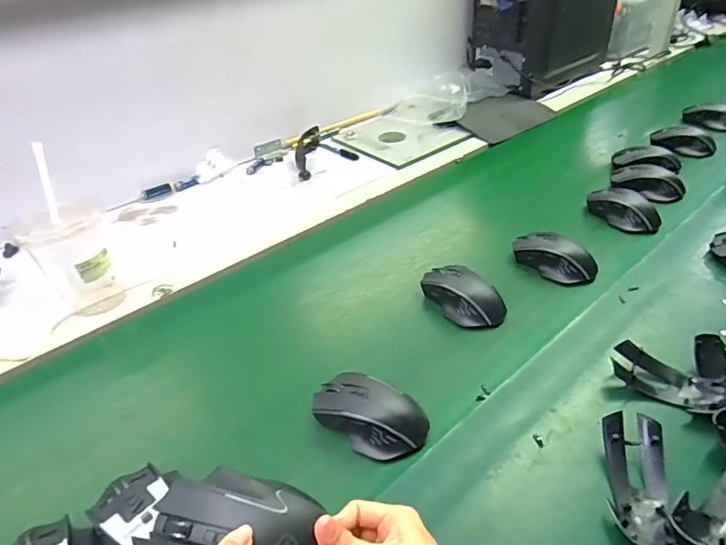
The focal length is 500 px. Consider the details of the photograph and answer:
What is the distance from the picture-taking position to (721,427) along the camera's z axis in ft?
1.366

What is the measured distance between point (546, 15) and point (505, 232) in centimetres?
57.3

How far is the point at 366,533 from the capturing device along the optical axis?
372 mm

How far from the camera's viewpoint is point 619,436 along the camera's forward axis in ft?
1.407

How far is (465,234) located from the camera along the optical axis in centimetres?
76.1

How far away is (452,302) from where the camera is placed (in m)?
0.604

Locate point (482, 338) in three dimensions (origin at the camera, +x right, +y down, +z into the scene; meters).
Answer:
(0.144, 0.079, 0.586)

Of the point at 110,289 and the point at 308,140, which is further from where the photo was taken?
the point at 308,140

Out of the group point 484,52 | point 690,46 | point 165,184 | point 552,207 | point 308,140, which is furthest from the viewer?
point 690,46

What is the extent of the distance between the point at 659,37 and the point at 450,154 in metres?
0.844

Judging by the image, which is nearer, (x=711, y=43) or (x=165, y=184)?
(x=165, y=184)

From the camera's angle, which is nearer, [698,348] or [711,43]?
[698,348]

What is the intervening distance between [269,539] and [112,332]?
43.8 centimetres

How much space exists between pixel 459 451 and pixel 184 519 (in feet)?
0.801

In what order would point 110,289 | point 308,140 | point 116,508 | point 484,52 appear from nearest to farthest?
point 116,508, point 110,289, point 308,140, point 484,52

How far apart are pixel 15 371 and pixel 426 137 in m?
0.766

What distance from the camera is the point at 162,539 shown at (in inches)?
12.97

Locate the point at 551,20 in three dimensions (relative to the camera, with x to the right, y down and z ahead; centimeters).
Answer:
(40.4, -53.3, 104.9)

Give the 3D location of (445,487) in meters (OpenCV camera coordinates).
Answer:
(0.077, 0.196, 0.448)

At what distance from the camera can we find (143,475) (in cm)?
45.9

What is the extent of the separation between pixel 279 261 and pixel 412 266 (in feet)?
0.605

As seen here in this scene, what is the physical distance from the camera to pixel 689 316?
0.569m

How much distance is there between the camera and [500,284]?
0.657 meters
